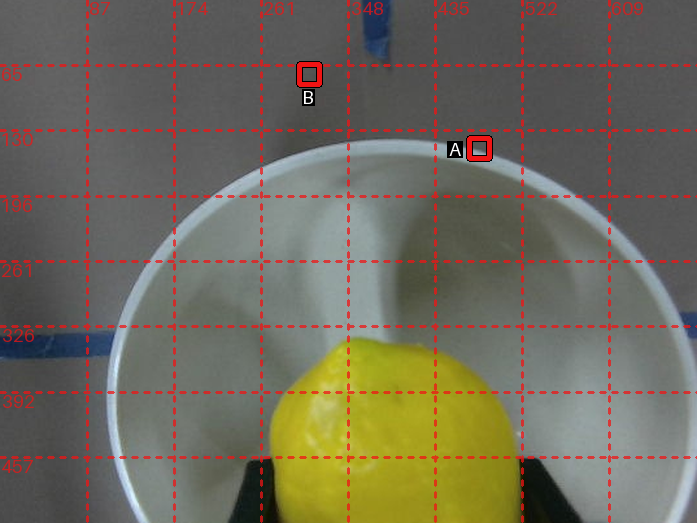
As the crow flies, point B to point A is 6.3 cm.
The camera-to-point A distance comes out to 20.5 cm.
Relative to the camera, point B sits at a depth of 20.5 cm.
